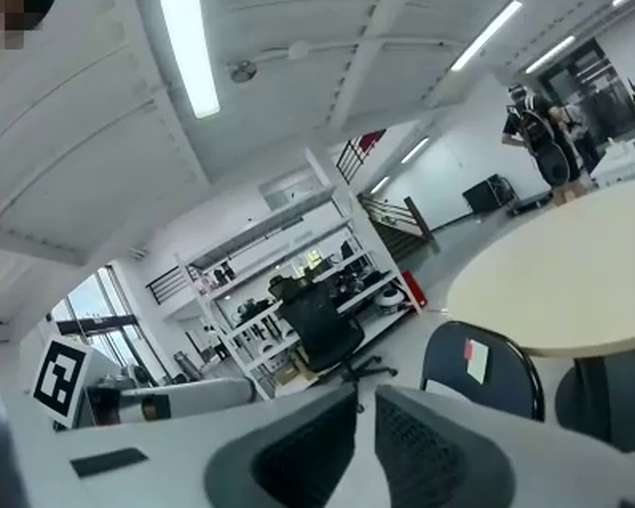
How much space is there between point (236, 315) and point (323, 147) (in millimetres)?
2461

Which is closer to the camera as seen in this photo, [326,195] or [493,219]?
[326,195]

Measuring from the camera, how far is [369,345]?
8.478 ft

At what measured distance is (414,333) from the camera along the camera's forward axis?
7.301ft

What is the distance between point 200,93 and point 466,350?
200.8 centimetres

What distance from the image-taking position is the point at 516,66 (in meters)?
3.219

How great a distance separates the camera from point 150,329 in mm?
6498

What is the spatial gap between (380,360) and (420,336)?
45.6 centimetres

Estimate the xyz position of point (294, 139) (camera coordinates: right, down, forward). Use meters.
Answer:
(-0.355, -1.564, 3.225)

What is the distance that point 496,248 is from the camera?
2.787 feet

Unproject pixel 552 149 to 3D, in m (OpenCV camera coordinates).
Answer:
(2.248, -1.110, 1.586)

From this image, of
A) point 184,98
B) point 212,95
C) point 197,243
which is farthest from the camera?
point 197,243

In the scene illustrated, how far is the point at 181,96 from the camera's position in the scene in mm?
1786

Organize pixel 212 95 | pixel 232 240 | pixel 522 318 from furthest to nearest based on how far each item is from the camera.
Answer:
1. pixel 232 240
2. pixel 212 95
3. pixel 522 318

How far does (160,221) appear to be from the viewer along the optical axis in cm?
280.2

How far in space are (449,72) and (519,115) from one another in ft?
6.295

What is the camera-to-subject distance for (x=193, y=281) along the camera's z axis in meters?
2.316

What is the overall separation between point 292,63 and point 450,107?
3.652 meters

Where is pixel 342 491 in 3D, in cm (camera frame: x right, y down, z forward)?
(6.5, 127.4, 96.8)

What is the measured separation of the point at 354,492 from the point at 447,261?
367.4cm

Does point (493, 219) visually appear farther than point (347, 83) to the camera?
Yes

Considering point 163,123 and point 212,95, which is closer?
point 212,95

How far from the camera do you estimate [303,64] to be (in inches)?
82.20
